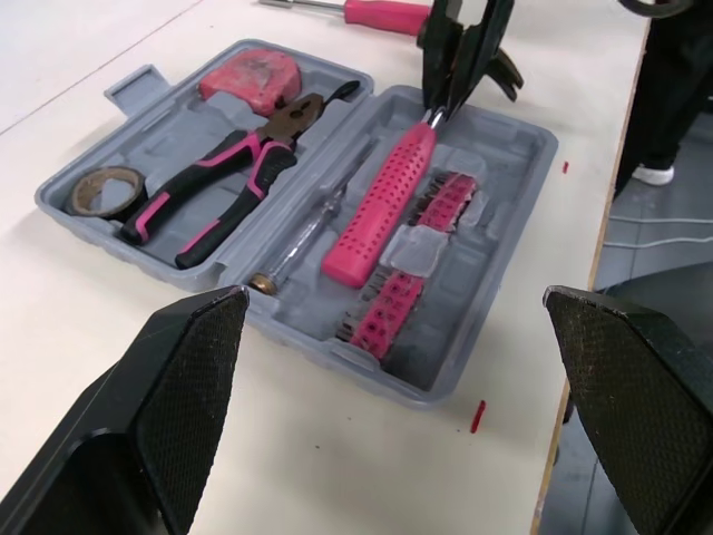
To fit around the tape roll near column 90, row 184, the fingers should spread 42 mm.
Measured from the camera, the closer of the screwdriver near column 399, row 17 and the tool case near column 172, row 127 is the tool case.
